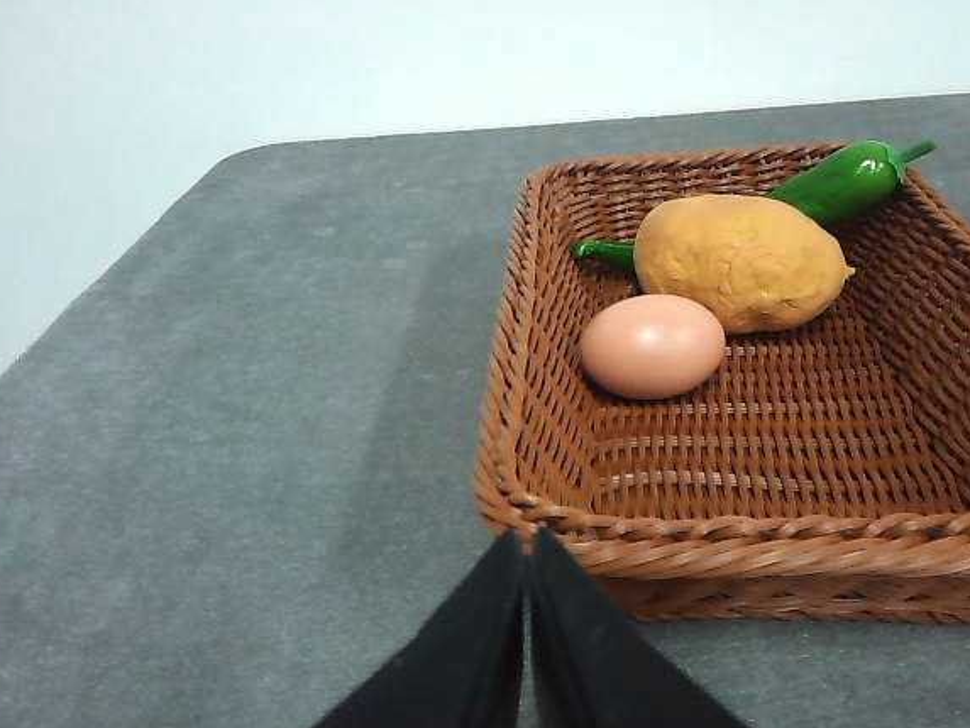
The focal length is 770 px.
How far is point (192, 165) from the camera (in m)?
0.726
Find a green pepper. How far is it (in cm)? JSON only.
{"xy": [848, 176], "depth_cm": 36.7}
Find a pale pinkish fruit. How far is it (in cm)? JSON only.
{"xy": [650, 346], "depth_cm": 30.5}
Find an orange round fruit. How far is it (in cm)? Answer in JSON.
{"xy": [745, 263], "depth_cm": 32.5}
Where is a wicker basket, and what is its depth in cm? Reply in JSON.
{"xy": [720, 554], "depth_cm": 19.1}
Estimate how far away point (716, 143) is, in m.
0.636
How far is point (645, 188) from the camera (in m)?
0.428
